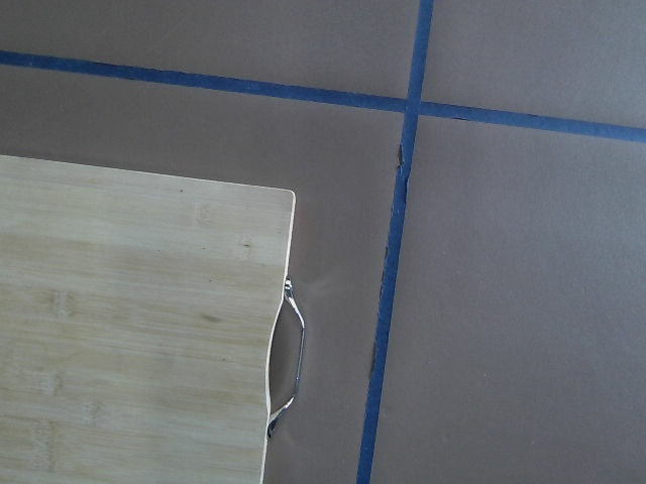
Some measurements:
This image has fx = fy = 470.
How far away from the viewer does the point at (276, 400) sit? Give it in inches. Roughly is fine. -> I'd say 14 in.
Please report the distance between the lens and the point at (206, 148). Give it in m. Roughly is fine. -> The depth is 0.35 m.
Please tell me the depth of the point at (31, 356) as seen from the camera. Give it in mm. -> 333 mm.
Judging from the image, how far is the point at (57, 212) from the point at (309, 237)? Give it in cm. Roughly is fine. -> Somewhere around 18 cm.
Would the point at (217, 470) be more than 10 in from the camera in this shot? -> yes
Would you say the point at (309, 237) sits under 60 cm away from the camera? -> yes
